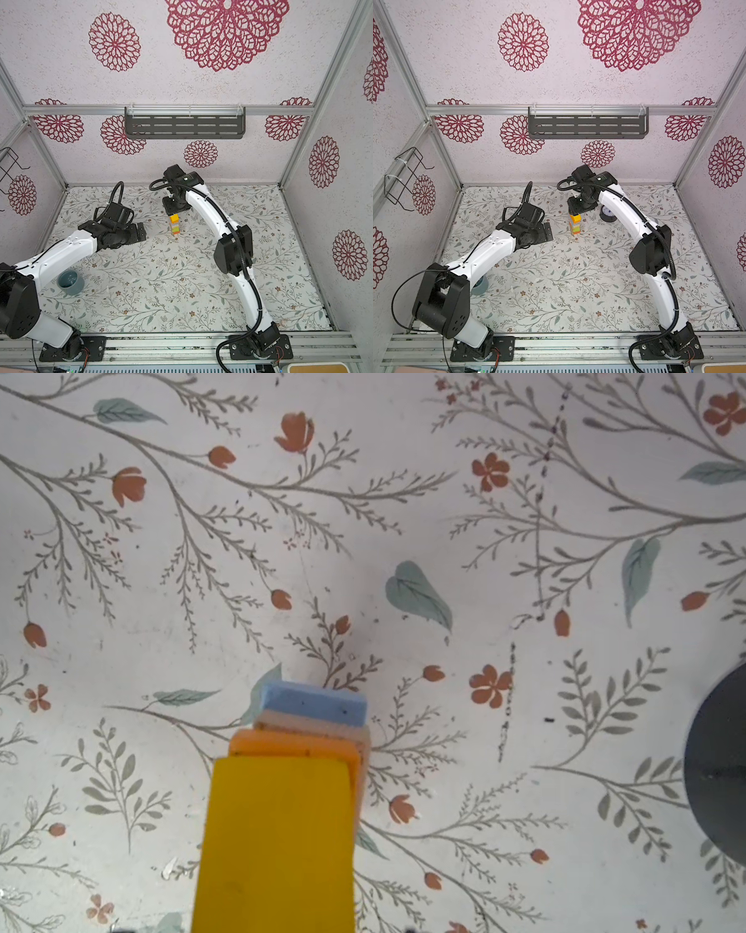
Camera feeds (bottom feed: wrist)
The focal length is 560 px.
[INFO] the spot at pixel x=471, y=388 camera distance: 23.6 centimetres.
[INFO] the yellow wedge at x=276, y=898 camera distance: 11.4 centimetres.
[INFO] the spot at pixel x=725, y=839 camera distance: 24.1 centimetres.
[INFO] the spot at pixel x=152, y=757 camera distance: 23.3 centimetres.
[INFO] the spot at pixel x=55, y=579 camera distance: 22.5 centimetres.
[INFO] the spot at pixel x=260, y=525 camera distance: 23.2 centimetres.
